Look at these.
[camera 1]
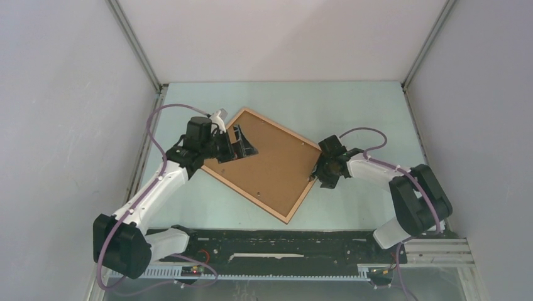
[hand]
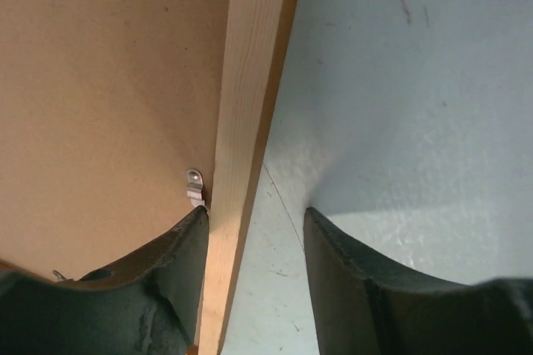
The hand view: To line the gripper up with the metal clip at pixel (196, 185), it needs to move 30 millimetres left.
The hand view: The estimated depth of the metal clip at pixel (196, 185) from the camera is 157 millimetres.
